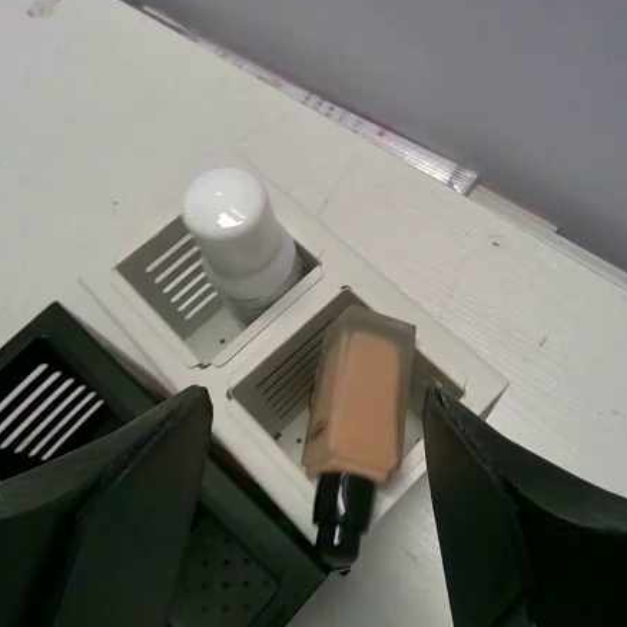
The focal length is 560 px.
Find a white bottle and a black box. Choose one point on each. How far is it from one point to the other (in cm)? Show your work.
White bottle: at (232, 229), depth ~ 21.8 cm
Black box: at (10, 415), depth ~ 29.1 cm
Difference in the image plane ~ 15.4 cm
Depth difference = 29.1 - 21.8 = 7.3 cm
Total distance = sqrt(difference in the image plane**2 + depth difference**2) = sqrt(15.4**2 + 7.3**2) = 17.0 cm
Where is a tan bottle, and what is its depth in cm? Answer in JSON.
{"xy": [367, 394], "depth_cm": 22.1}
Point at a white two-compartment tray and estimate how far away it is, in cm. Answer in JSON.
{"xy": [454, 361], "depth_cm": 24.8}
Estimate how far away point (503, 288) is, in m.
0.399
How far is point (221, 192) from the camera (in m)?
0.222
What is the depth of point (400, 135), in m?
0.471
